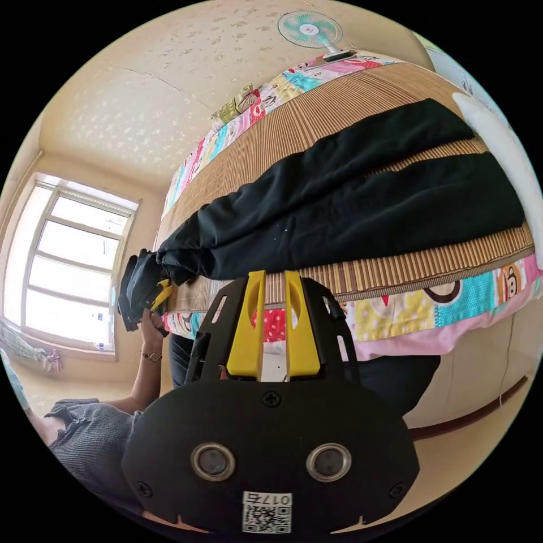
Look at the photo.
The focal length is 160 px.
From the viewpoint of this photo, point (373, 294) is 182 mm away.
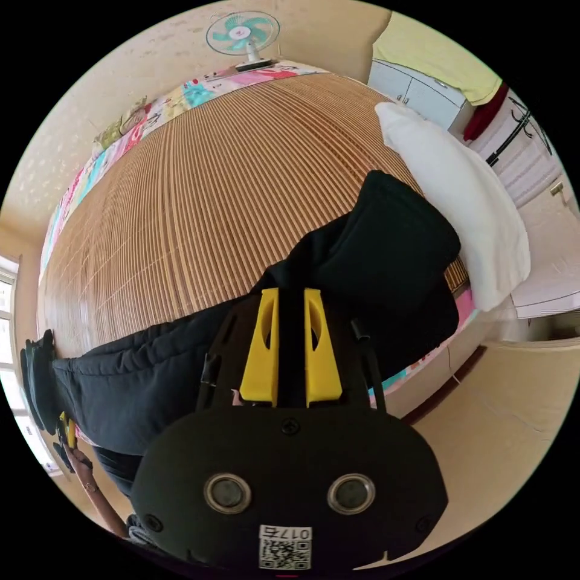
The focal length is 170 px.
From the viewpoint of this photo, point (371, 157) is 198 mm away.
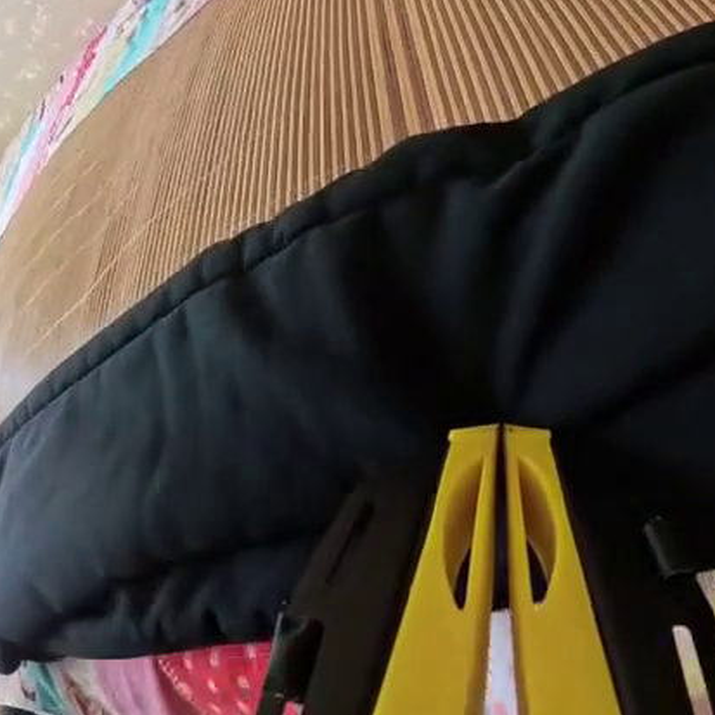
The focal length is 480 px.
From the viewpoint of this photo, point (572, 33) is 214 mm away.
